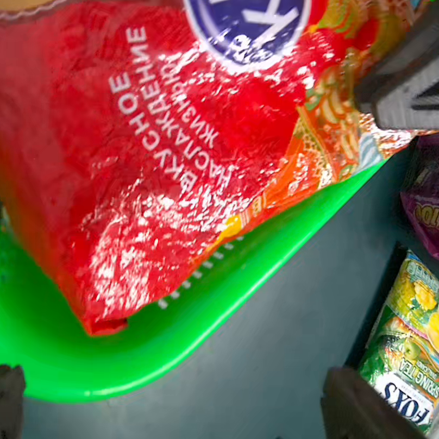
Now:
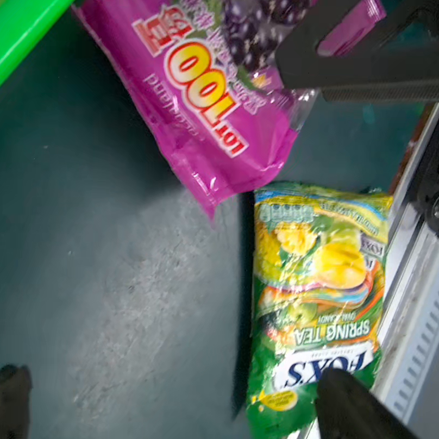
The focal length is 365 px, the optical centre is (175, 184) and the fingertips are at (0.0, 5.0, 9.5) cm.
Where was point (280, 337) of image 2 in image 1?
[391, 356]
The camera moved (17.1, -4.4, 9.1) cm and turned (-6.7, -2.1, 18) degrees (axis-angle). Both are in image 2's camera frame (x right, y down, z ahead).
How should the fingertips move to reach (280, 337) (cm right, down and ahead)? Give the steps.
Same point in image 1: (391, 356)
Lens distortion: small
Without the rotation = (391, 356) rotated by (6.7, 2.1, -18) degrees = (437, 236)
Shift in x = 437 - 280 = 157 px
Pixels from centre = 437 - 175 = 262 px
Depth = (focal length · move right - pixels from centre · move ahead) / shift = (365 · 17.1 - 262 · 9.1) / 157 = (6241.5 - 2384.2) / 157 = 3857.3 / 157 = 24.6 cm
Right of the camera ≈ 7.1 cm
Down from the camera ≈ 9.7 cm
Offset = (right, down, depth) - fingertips = (7.1, 9.7, 24.6) - (0.0, 5.0, 9.5) = (7.1, 4.7, 15.1) cm
Between the fingers? no
